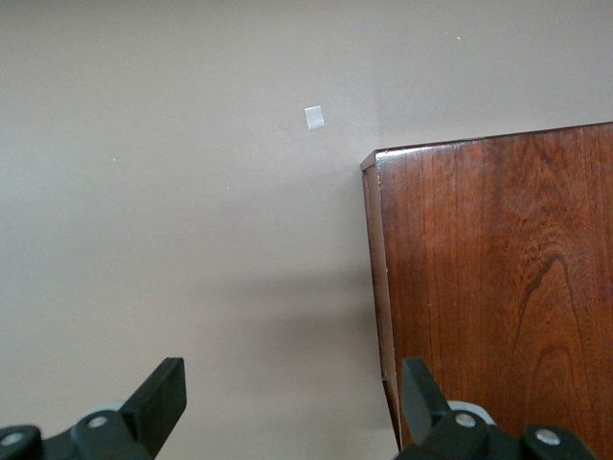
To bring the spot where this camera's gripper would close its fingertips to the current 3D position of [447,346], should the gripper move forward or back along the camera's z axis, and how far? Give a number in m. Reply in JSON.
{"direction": "forward", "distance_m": 0.191}

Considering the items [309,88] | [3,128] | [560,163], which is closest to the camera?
[560,163]

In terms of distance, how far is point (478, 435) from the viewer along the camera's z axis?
0.10 meters

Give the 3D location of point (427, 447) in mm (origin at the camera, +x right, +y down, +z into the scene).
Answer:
(30, 54, 93)

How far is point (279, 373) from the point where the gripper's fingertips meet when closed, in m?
0.46

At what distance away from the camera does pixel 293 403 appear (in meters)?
0.59

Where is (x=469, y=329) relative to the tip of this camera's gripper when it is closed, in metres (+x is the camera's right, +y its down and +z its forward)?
(0.163, 0.028, 0.188)

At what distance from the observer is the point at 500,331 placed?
35.1 cm

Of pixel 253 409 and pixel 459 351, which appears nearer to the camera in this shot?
pixel 459 351

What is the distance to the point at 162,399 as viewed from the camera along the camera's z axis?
134mm

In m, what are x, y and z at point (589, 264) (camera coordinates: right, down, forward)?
(0.259, 0.028, 0.340)

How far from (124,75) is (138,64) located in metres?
0.03

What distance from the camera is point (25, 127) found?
0.57 m

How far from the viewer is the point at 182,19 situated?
0.53 metres

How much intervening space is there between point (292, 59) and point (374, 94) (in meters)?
0.13

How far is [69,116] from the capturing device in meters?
0.56

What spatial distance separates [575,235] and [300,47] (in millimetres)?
417

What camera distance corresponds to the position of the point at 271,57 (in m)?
0.53

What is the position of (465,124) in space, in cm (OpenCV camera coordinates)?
(22.4, -15.7, 52.8)

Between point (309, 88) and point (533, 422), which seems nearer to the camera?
point (533, 422)

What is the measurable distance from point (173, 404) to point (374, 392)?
0.50 meters

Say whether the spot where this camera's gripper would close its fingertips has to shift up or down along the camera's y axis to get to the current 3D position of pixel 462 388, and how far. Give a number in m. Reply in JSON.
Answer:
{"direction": "down", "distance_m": 0.088}

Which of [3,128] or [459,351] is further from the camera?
[3,128]

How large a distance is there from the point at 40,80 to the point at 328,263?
0.52m

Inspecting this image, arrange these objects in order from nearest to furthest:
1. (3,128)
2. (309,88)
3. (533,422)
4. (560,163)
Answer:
(560,163)
(533,422)
(309,88)
(3,128)

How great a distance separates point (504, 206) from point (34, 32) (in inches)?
26.81

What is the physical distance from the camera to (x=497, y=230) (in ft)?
1.12
